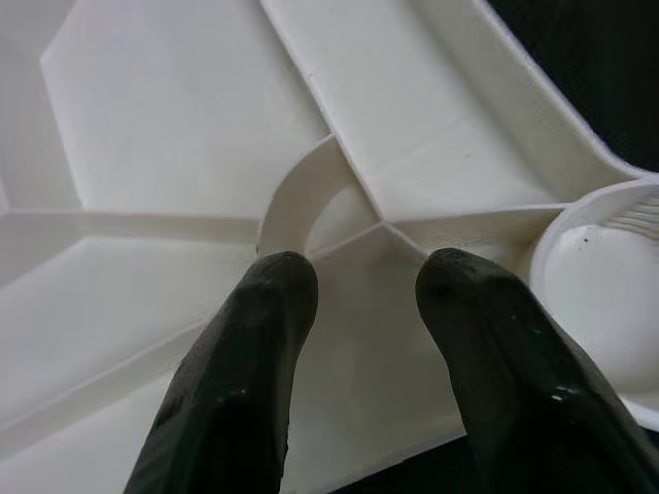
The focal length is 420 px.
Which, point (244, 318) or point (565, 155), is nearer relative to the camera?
point (244, 318)

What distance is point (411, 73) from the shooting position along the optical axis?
0.451ft

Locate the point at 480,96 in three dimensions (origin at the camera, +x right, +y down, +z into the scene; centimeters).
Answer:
(4.4, -4.5, 12.4)

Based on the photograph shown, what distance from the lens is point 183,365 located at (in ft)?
0.215

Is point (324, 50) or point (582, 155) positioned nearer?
point (582, 155)

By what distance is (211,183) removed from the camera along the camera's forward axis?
0.147 meters

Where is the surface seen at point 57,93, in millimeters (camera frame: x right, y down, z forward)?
(-127, -71, 190)

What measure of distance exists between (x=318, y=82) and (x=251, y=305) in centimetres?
10.3

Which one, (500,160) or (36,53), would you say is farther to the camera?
(36,53)

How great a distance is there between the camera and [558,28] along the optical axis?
115 millimetres

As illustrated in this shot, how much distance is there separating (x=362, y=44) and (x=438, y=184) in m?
0.061

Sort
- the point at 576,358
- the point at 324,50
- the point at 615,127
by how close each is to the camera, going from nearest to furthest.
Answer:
the point at 576,358 → the point at 615,127 → the point at 324,50

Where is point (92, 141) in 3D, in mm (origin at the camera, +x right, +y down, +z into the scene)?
(-100, -44, 172)

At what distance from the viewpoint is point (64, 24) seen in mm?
207

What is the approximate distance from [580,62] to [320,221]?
0.086 m

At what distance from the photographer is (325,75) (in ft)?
0.484

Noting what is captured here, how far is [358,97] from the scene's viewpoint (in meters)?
0.143

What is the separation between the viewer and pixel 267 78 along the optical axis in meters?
0.151

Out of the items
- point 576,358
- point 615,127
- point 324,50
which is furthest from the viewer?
point 324,50

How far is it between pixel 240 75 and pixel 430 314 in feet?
0.374

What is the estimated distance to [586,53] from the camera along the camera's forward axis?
0.363 feet
